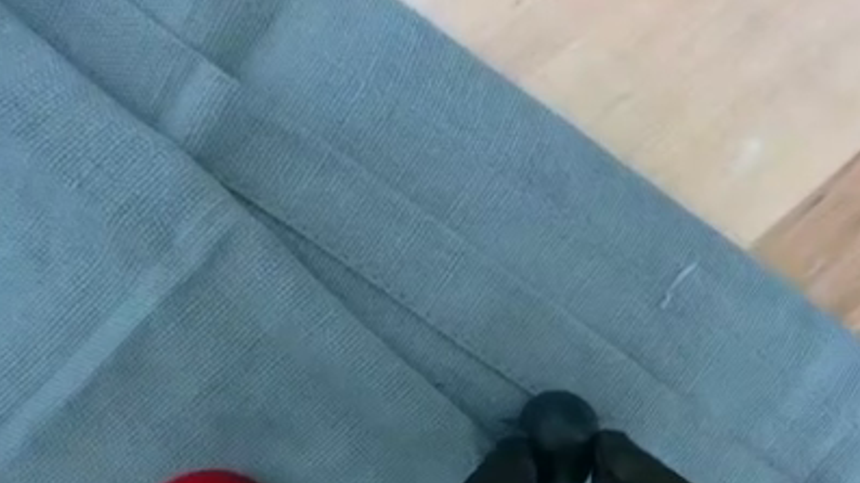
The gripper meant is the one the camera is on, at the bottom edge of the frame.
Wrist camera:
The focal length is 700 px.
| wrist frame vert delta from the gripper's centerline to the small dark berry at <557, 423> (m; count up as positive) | 0.01 |
